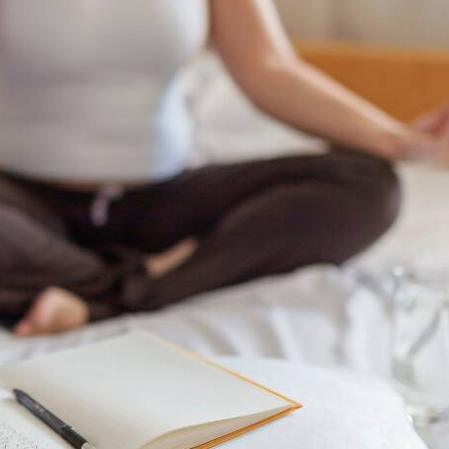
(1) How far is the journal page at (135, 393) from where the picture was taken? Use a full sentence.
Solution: The distance from the camera to the journal page at (135, 393) is 3.9 feet.
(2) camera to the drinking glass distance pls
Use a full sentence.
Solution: The estimated depth of the drinking glass from the camera is 4.3 feet.
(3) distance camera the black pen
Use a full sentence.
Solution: From the viewpoint of this photo, the black pen is 3.8 feet away.
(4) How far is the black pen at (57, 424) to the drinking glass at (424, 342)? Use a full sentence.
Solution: The real-world distance between the black pen at (57, 424) and the drinking glass at (424, 342) is approximately 1.0 feet.
